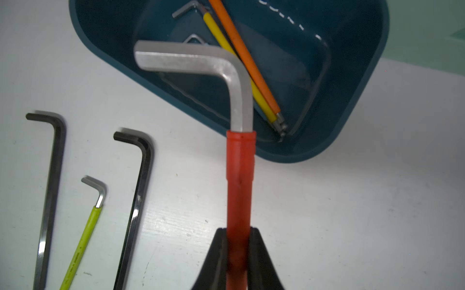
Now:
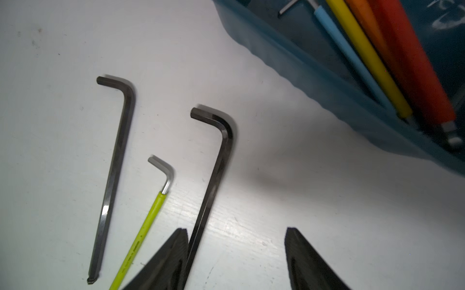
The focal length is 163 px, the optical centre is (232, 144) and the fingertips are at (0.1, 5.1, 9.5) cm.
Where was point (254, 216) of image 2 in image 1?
[178, 213]
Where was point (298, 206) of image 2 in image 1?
[212, 200]
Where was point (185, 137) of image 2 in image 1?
[113, 156]
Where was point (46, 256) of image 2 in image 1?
out of view
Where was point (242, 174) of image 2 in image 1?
[164, 181]
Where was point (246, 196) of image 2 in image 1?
[170, 199]
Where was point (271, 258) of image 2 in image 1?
[195, 245]
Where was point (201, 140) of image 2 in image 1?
[127, 157]
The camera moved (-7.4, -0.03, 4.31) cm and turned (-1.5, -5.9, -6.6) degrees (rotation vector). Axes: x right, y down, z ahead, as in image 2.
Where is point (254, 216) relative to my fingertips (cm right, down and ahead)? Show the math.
Match in image 1: (178, 213)
Lens distortion: small
Corrected for the turn = (178, 213) rotated by (1.5, 5.9, 6.6) degrees = (190, 201)
Shift in x = 190 - 254 = -64 px
Pixels from centre = 190 - 232 = -42 px
Depth = (focal length * move right - pixels from centre * move ahead) / shift = (163 * (-7.4) - (-42) * 4.31) / (-64) = (-1206.2 - (-181.02)) / (-64) = -1025.18 / (-64) = 16.0 cm
Right of the camera ~ 2.2 cm
Down from the camera ~ 6.6 cm
From the fingertips = (right, down, depth) - fingertips = (2.2, 6.6, 16.0) - (0.1, 5.1, 9.5) = (2.1, 1.5, 6.5) cm
Between the fingers? no
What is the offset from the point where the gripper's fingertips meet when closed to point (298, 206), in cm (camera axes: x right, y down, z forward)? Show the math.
Match in image 1: (212, 200)
Lens distortion: small
Corrected for the turn = (212, 200) rotated by (1.5, 5.9, 6.6) degrees = (223, 193)
Shift in x = 223 - 298 = -75 px
Pixels from centre = 223 - 232 = -9 px
Depth = (focal length * move right - pixels from centre * move ahead) / shift = (163 * (-7.4) - (-9) * 4.31) / (-75) = (-1206.2 - (-38.79)) / (-75) = -1167.41 / (-75) = 15.6 cm
Right of the camera ~ 6.3 cm
Down from the camera ~ 5.6 cm
From the fingertips = (right, down, depth) - fingertips = (6.3, 5.6, 15.6) - (0.1, 5.1, 9.5) = (6.2, 0.5, 6.1) cm
Between the fingers? no
